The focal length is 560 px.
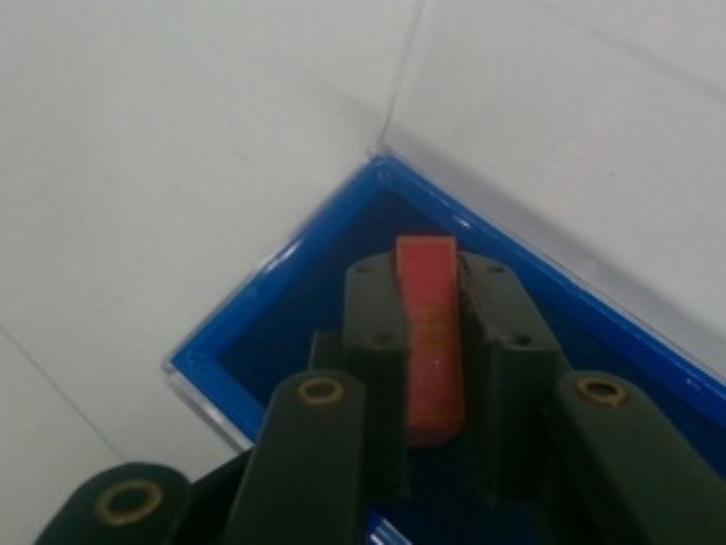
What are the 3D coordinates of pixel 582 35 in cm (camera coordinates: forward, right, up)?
(19.9, 7.9, 8.5)

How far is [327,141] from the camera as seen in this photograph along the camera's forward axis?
18.5cm

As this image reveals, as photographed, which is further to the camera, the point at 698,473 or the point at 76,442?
the point at 76,442

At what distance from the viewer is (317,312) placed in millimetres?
145

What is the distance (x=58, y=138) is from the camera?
0.191 metres

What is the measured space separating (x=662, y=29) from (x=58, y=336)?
224mm

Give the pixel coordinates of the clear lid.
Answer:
(657, 203)

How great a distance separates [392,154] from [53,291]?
108 millimetres

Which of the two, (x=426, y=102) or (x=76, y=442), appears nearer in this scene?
(x=76, y=442)

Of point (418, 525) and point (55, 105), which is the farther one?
point (55, 105)

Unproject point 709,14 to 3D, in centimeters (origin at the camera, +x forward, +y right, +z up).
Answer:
(20.0, 12.6, 9.4)

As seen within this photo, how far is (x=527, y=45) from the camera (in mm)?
198

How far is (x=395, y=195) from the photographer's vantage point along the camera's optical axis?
0.158 m

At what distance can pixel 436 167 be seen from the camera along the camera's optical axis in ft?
0.589

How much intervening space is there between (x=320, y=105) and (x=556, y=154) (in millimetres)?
80

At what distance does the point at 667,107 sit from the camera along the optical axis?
18.5 cm

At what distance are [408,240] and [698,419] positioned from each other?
0.083m

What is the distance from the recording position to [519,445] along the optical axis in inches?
3.03
